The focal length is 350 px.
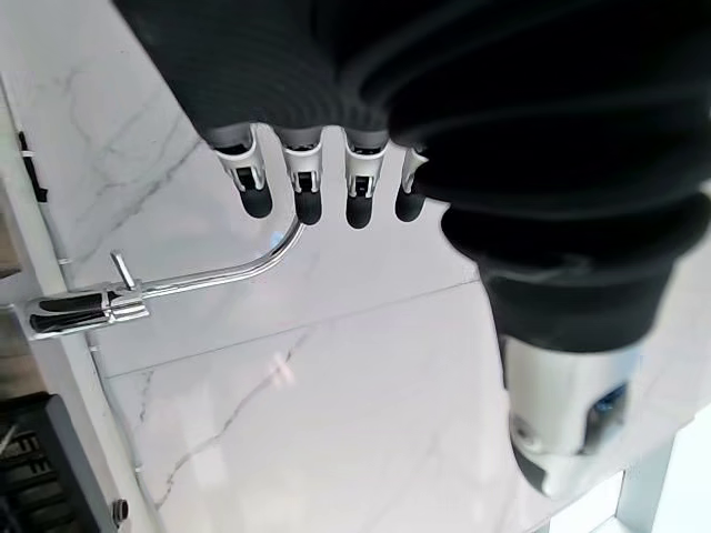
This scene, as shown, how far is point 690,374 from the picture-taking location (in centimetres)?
131.7

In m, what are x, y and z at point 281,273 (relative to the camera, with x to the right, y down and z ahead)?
(-0.132, -0.019, 0.563)

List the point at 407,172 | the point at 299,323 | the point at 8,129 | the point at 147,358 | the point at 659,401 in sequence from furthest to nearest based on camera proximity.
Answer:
the point at 659,401 → the point at 299,323 → the point at 147,358 → the point at 8,129 → the point at 407,172

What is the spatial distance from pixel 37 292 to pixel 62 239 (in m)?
0.112

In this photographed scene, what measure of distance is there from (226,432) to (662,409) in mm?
1533

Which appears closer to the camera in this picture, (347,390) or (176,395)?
(176,395)

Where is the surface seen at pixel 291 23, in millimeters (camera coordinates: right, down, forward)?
(-11, -41, 55)

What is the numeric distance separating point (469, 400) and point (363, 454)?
11.37 inches

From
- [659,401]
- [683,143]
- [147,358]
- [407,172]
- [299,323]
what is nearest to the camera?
[683,143]

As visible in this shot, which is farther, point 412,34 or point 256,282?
point 256,282

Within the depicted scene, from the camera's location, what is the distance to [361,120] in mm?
76

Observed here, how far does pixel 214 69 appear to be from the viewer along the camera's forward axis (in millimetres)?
63

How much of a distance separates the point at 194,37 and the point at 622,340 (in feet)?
0.293

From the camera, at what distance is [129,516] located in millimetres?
480

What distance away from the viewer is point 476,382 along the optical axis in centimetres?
82.9

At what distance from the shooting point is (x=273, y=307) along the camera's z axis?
1.868 ft

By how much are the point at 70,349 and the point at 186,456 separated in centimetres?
25.7

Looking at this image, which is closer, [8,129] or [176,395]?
[8,129]

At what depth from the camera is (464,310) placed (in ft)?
2.499

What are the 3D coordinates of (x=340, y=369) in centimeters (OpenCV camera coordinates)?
(-4.1, 15.9, 65.3)

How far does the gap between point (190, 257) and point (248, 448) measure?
0.347 meters

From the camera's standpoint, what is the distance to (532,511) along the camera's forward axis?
3.518 feet

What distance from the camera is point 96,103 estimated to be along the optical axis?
0.417 metres
